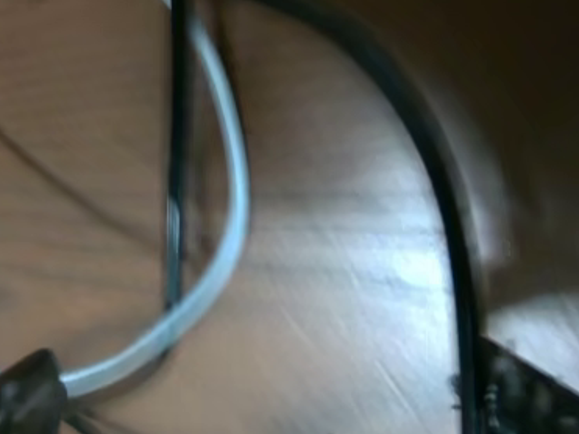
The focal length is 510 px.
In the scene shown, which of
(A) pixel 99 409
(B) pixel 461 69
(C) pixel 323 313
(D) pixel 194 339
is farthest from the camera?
(A) pixel 99 409

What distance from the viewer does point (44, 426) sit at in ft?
0.308

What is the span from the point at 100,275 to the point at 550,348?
0.371 feet

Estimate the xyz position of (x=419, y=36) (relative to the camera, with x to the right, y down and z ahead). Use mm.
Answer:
(21, -30, 86)

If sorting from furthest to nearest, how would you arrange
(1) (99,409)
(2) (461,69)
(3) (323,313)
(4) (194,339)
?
(1) (99,409) → (4) (194,339) → (3) (323,313) → (2) (461,69)

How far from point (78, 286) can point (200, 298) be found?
1.73 inches

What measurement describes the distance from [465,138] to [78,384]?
0.500 ft

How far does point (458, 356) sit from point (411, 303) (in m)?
0.015

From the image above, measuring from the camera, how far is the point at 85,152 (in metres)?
0.124

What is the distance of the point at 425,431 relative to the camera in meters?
0.124

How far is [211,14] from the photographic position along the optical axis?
97 mm

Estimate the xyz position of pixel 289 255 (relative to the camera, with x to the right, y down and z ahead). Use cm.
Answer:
(0.0, 0.9, 11.5)

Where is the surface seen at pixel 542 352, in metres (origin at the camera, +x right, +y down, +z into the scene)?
(0.049, 0.027, 0.104)

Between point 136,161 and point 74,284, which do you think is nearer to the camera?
point 136,161

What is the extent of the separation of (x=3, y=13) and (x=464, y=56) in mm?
103

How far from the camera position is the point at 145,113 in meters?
0.112

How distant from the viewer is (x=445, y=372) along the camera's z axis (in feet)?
0.375

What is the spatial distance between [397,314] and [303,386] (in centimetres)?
3.6

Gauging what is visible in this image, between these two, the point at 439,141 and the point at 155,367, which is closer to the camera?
the point at 439,141

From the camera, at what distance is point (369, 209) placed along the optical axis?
0.103 meters

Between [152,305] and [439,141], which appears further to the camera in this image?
[152,305]

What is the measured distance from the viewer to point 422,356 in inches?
4.51

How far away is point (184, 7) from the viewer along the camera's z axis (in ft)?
0.321
